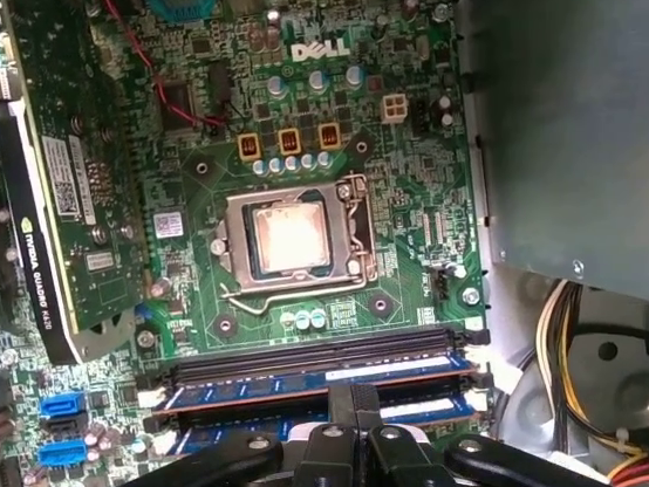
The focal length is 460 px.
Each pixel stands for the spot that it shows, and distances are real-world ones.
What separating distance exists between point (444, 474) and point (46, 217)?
5.41 inches

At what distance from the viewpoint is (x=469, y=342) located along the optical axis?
0.209 metres

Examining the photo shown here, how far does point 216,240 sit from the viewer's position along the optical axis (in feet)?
0.709

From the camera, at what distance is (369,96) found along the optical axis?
218 mm

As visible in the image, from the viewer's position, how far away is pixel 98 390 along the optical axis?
22.1 centimetres

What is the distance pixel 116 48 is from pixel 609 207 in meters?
0.211

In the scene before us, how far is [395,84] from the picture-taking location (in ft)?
0.714

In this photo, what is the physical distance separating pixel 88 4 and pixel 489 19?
0.577ft

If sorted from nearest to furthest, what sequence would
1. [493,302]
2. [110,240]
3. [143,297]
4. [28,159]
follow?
[28,159]
[110,240]
[143,297]
[493,302]

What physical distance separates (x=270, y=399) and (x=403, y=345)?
0.067 m

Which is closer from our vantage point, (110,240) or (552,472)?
(552,472)

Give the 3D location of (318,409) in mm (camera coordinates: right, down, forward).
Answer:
(-3, 73, 202)

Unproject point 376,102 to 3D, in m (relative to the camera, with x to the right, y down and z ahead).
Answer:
(0.024, -0.066, 0.218)

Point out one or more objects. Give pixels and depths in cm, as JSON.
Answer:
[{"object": "graphics card", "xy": [45, 207], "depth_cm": 14.6}, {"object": "green motherboard", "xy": [291, 114], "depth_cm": 21.7}, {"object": "CPU socket", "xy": [291, 237], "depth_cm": 21.5}]

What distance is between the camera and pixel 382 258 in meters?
0.222

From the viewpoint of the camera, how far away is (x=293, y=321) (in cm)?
22.2

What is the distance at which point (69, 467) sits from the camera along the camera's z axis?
0.724ft
